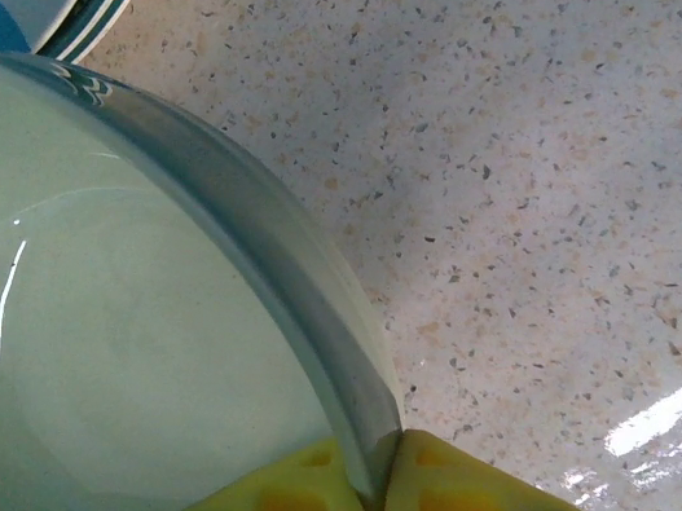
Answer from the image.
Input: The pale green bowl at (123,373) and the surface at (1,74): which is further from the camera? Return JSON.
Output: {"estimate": "pale green bowl at (123,373)"}
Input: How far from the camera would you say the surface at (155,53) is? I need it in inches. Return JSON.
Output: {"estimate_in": 7.6}
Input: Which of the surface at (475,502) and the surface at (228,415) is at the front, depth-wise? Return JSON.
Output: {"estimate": "surface at (475,502)"}
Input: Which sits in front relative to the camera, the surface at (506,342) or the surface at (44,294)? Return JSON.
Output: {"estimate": "surface at (44,294)"}
